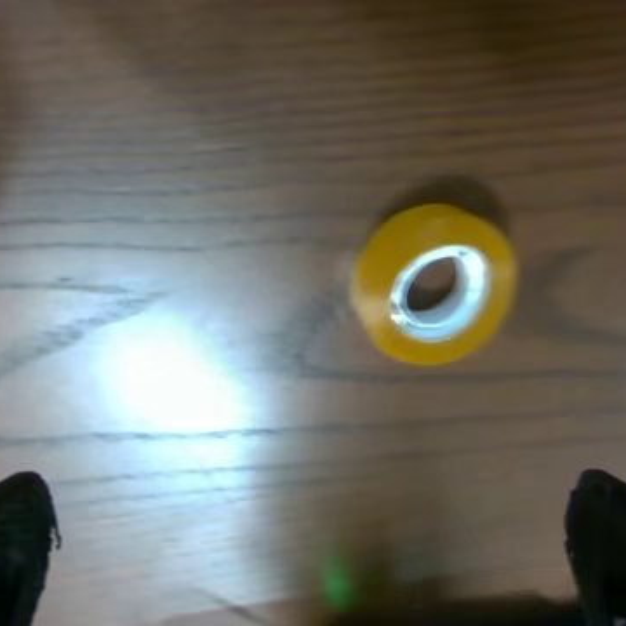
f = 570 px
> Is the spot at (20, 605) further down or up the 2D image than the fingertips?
In the 2D image, the spot at (20, 605) appears further down.
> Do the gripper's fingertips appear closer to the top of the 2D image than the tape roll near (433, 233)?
No.
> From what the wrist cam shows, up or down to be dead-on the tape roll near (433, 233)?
Nudge it up.
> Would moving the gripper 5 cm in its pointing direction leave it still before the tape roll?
yes
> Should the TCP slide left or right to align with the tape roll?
From what I can see, right.
